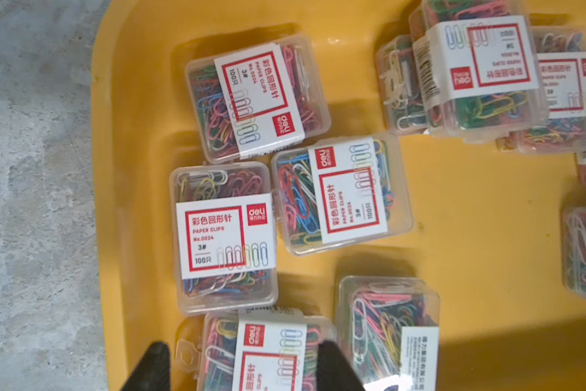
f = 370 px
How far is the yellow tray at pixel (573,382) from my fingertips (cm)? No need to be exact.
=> The fingertips are 26 centimeters from the yellow tray at pixel (573,382).
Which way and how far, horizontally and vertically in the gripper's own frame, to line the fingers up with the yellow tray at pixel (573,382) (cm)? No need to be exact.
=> Aligning the claw with the yellow tray at pixel (573,382) in the end effector's frame takes 21 centimeters to the right and 14 centimeters down.
